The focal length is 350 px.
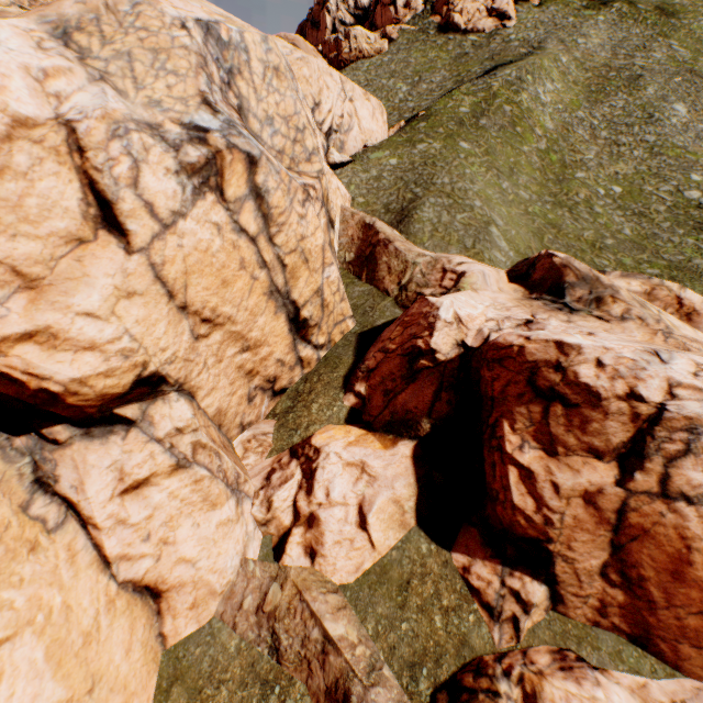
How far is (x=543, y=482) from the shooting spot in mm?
11281

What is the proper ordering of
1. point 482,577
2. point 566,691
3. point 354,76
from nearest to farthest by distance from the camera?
point 566,691
point 482,577
point 354,76

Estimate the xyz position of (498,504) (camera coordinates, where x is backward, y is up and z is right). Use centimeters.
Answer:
(-1205, -526, 503)

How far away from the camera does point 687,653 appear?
9.91m

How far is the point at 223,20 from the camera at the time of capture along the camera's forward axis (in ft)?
44.5

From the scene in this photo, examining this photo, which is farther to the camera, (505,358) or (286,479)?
(286,479)

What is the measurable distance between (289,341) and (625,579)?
48.9 feet

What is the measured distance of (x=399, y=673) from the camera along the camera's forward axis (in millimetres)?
10320

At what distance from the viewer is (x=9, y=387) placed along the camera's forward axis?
892 cm

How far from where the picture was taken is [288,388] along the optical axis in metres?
19.0

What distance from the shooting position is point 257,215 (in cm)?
1319

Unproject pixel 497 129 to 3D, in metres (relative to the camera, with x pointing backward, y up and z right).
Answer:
(-35.75, 22.62, 14.80)

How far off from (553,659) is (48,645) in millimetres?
13625

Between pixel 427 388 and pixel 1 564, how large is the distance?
47.1 ft

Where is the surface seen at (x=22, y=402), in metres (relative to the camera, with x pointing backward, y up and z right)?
(-10.37, -1.51, -9.70)

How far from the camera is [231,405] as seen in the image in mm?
14922

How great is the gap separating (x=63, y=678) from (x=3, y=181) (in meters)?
12.2

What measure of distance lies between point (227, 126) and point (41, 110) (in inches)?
191

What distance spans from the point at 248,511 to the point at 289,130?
1599cm

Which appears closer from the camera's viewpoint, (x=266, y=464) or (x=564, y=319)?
(x=266, y=464)

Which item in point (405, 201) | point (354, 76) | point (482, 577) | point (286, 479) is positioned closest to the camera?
point (482, 577)

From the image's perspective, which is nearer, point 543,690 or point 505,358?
point 543,690

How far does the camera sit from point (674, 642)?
10.0 metres
